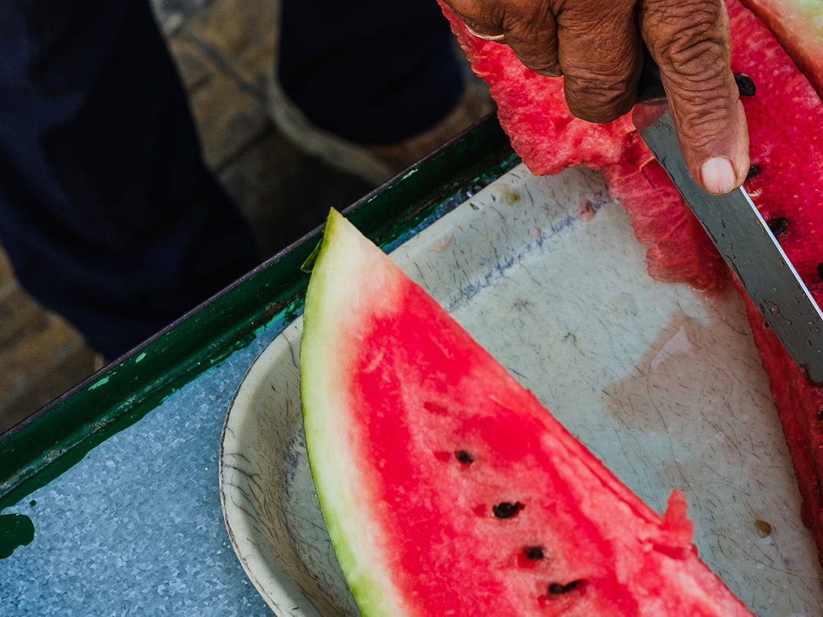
Q1. What depth would a depth sensor at the camera report for the knife? Round it. Tell me briefly.
A1. I'd estimate 23 in.

Q2. In terms of distance to the camera, which is greater: point (805, 138) or the shoe? Tell me briefly.
A2. It's the shoe.

Q3. Distance from camera to point (680, 234): does it exceed 50 in?
A3. No.

Q4. What is the distance between the camera and point (158, 435)? Round it. Tell me briefly.
A4. It's roughly 24 in from the lens.

Q5. Estimate how far from the lens point (107, 278) is. Round it. Tell me briefly.
A5. I'd estimate 34 in.

Q6. Find the real distance, not the image one, between the shoe seen at (375, 155) and the knife seen at (792, 311). Round it. Tell me briefly.
A6. It's about 21 in.

